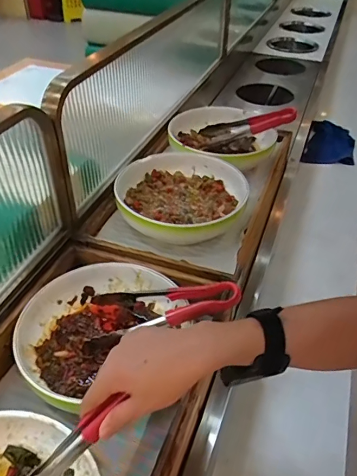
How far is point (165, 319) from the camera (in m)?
0.618
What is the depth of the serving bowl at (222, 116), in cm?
100.2
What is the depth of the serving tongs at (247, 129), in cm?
101.5
